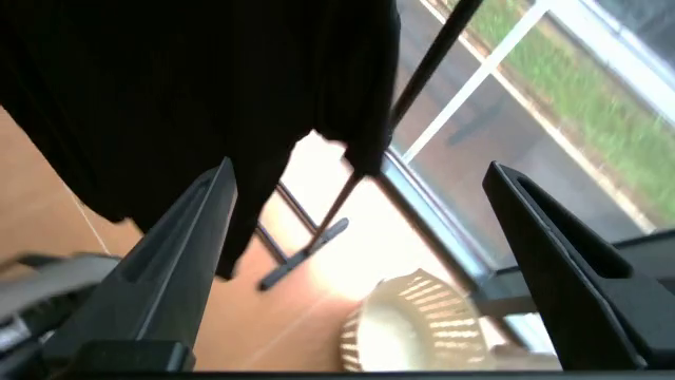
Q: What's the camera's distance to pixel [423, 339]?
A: 1172mm
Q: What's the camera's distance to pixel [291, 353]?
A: 1100mm
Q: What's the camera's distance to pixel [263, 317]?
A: 1122mm
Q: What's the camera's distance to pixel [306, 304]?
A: 1165mm
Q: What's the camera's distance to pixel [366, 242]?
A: 1299mm
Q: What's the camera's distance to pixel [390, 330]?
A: 1168mm
